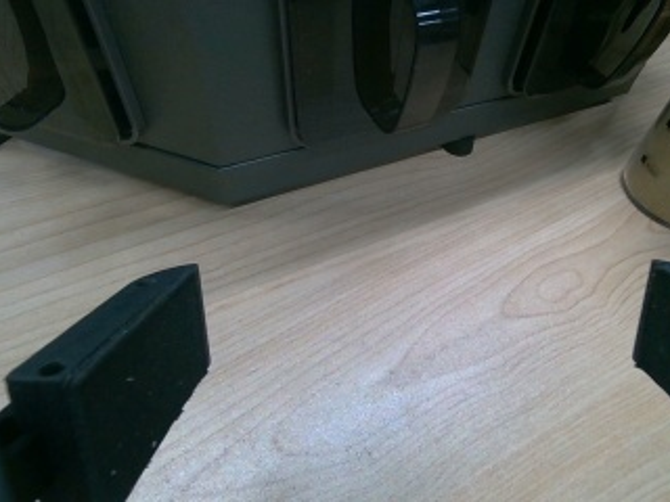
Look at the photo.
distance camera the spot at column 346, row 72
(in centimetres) It's roughly 15.8cm from the lens.
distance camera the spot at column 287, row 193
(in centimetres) It's roughly 20.7cm from the lens.
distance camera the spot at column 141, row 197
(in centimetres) It's roughly 20.4cm from the lens.
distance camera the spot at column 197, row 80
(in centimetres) It's roughly 14.5cm from the lens.
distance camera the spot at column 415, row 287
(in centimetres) It's roughly 17.7cm from the lens.
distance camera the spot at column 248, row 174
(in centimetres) It's roughly 18.3cm from the lens.
